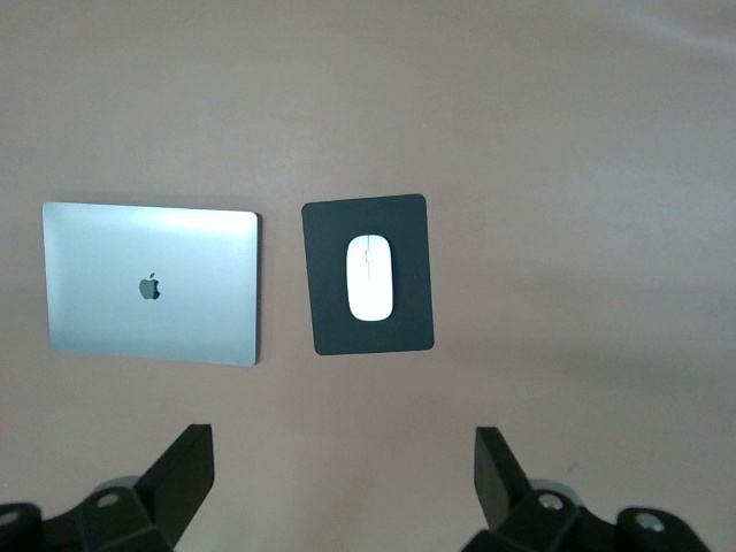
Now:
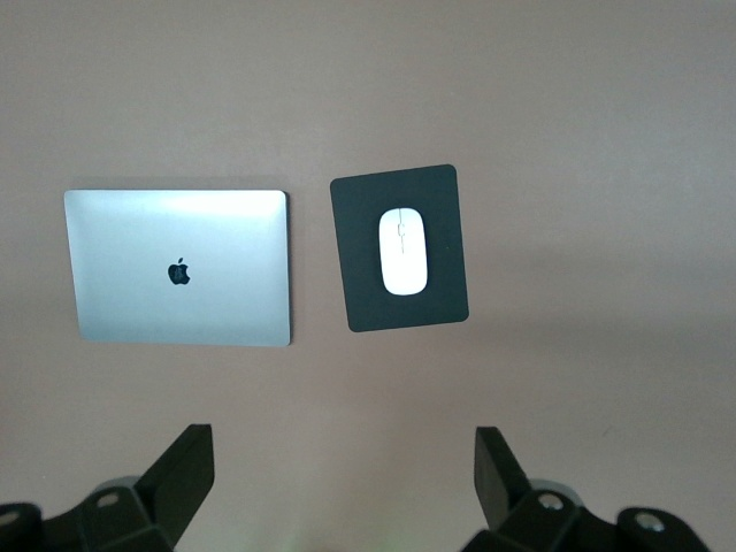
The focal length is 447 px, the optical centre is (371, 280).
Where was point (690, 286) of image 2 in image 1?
[656, 326]
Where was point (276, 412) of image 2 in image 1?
[240, 431]
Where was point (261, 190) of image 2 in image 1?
[234, 211]
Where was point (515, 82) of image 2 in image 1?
[486, 117]
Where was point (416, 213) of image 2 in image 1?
[385, 240]
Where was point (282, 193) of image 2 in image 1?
[254, 215]
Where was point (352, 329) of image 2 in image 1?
[318, 352]
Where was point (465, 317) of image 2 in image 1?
[430, 346]
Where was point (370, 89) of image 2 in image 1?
[345, 117]
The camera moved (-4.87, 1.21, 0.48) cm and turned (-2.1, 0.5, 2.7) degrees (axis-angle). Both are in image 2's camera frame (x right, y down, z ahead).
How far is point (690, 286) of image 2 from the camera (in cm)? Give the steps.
Same point in image 1: (656, 326)
Lens distortion: small
With the camera's turn undone = (656, 326) rotated by (2.1, -0.5, -2.7) degrees = (651, 296)
Parallax in x = 651 - 690 = -39 px
Pixels from centre = 651 - 371 = 280 px
Depth = (focal length * move right - pixels from centre * move ahead) / parallax = (447 * (-4.87) - 280 * 0.48) / (-39) = (-2176.89 - 134.4) / (-39) = -2311.29 / (-39) = 59.3 cm
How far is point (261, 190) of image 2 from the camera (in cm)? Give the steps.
Same point in image 1: (234, 211)
Lens distortion: small
With the camera's turn undone = (234, 211) rotated by (2.1, -0.5, -2.7) degrees = (225, 201)
Parallax in x = 225 - 261 = -36 px
Pixels from centre = 225 - 371 = -146 px
Depth = (focal length * move right - pixels from centre * move ahead) / parallax = (447 * (-4.87) - (-146) * 0.48) / (-36) = (-2176.89 - (-70.08)) / (-36) = -2106.81 / (-36) = 58.5 cm
